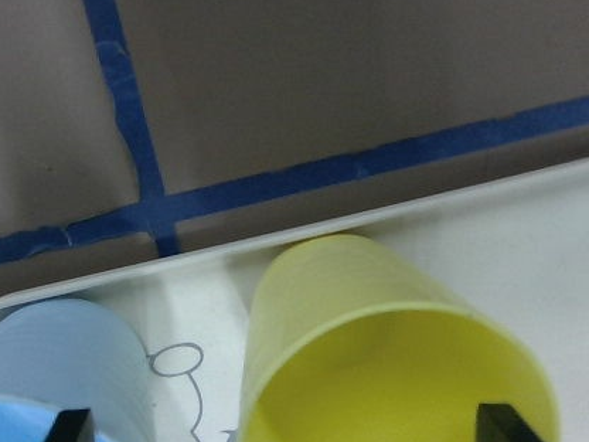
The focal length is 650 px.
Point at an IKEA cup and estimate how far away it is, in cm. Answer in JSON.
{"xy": [373, 366], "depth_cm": 21.9}
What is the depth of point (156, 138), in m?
0.222
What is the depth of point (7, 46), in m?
0.212
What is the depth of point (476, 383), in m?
0.185
